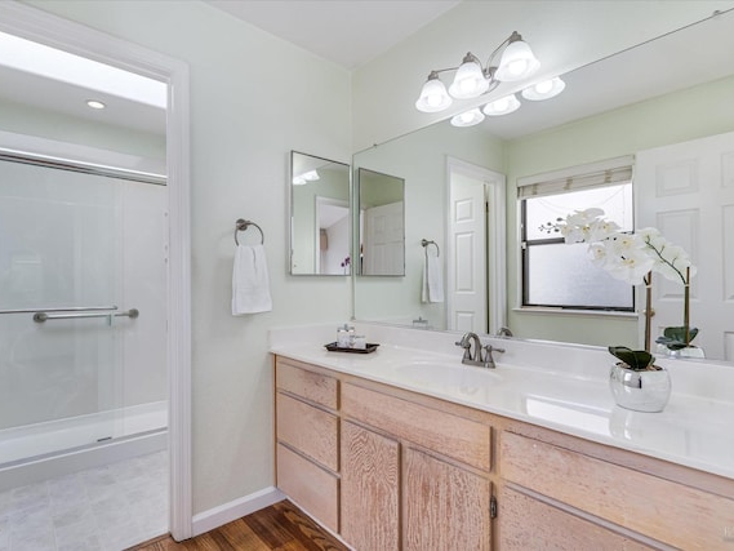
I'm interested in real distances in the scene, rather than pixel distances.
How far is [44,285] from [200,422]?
6.14 ft

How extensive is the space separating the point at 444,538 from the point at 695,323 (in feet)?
3.38

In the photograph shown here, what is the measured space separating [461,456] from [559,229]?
0.94 meters

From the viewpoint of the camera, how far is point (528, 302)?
1.62 m

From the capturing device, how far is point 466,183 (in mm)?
1816

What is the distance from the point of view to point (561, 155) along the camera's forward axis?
153 centimetres

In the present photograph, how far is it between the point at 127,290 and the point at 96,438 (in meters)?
1.08

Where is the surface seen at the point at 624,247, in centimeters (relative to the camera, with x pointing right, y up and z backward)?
(73, 8, -111)

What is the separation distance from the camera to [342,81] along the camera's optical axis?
236cm

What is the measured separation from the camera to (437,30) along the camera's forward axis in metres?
1.90

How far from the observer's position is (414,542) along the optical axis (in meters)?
1.29

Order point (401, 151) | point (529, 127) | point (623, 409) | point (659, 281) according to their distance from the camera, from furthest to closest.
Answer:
1. point (401, 151)
2. point (529, 127)
3. point (659, 281)
4. point (623, 409)

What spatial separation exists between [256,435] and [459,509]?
1.17m

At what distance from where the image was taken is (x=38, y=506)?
191 cm

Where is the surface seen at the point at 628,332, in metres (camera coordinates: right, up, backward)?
(0.90, -0.19, -1.35)

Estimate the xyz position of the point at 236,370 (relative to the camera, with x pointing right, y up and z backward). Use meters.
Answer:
(-0.65, -0.47, -1.88)

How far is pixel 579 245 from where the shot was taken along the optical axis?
148cm

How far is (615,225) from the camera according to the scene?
1296mm

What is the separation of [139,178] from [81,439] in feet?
6.37

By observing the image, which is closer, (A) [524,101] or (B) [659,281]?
(B) [659,281]

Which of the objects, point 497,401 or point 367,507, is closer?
point 497,401

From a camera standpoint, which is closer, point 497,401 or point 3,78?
point 497,401

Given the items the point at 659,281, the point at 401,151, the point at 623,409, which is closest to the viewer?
the point at 623,409
